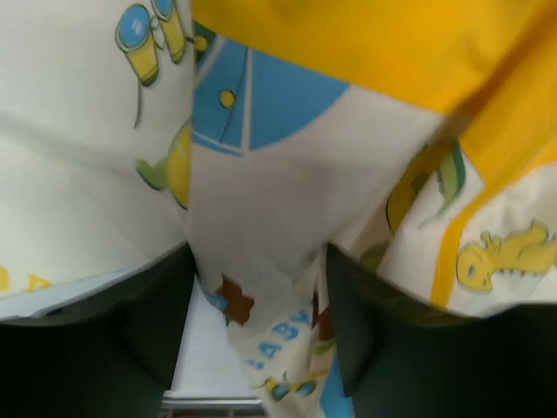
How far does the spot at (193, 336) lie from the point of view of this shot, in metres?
0.22m.
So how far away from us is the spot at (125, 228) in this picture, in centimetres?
17cm.
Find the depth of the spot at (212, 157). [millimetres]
136mm.
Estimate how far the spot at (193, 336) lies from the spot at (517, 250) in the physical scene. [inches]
7in.
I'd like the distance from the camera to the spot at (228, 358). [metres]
0.23m.
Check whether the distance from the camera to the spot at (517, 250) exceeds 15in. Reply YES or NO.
NO.
